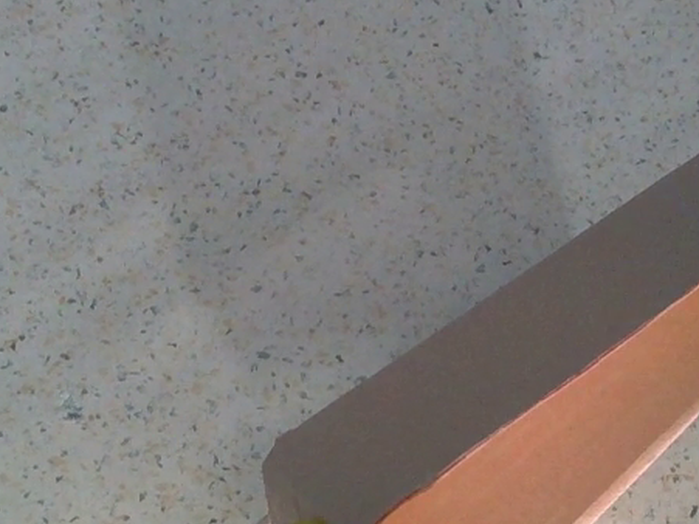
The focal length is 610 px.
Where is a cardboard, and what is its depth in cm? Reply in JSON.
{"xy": [564, 380], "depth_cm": 10.4}
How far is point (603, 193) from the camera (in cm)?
26.9
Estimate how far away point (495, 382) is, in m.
0.11
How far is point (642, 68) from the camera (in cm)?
28.6
